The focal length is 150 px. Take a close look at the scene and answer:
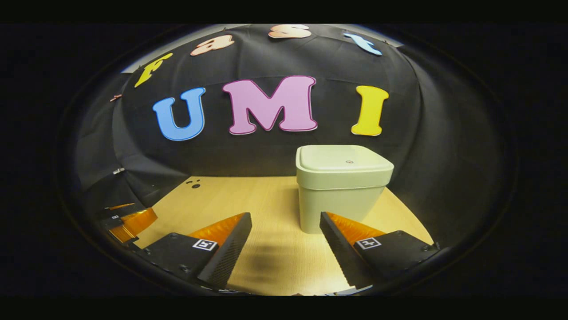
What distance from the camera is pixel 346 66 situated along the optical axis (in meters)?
0.394

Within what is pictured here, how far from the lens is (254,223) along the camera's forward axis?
0.457m

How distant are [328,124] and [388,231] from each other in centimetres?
53.9

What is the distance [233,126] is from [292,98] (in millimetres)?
283

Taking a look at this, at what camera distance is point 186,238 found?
0.229 ft

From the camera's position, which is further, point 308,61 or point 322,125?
point 322,125

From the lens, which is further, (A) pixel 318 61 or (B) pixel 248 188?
(B) pixel 248 188

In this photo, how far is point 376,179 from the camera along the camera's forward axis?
9.43 inches

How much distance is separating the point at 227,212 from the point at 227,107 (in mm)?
499

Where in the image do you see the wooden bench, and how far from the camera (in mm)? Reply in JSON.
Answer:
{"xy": [266, 209], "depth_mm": 541}

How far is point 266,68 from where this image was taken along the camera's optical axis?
0.418 metres

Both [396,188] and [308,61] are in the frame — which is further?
[396,188]

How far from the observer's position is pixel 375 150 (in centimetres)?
64.9

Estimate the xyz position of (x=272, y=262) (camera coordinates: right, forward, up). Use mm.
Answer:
(-32, 293, -305)

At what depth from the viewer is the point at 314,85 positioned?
46.0cm

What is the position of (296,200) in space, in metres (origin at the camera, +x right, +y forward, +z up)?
(0.051, 0.584, -0.180)

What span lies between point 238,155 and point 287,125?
1.011 ft

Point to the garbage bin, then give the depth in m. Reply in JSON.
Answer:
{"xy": [341, 186], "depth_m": 0.254}

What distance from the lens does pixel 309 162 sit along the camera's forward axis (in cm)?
27.7
